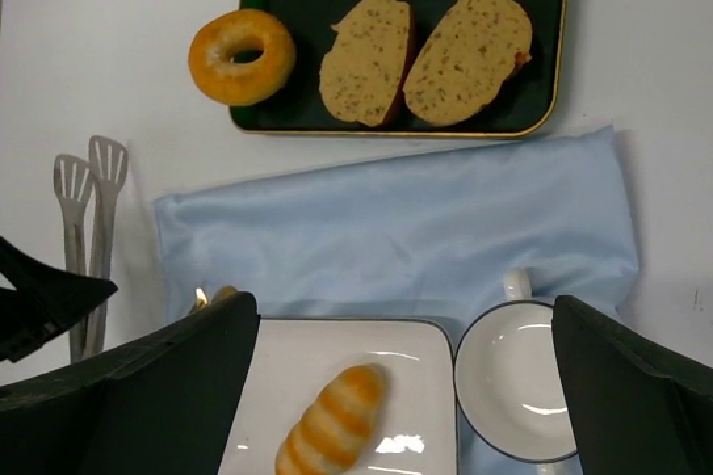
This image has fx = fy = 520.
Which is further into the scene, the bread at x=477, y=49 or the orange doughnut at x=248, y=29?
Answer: The orange doughnut.
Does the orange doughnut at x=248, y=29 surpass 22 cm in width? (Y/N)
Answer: N.
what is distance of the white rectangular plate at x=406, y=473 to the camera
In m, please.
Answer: 0.410 m.
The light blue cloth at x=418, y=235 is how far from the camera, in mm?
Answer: 424 mm.
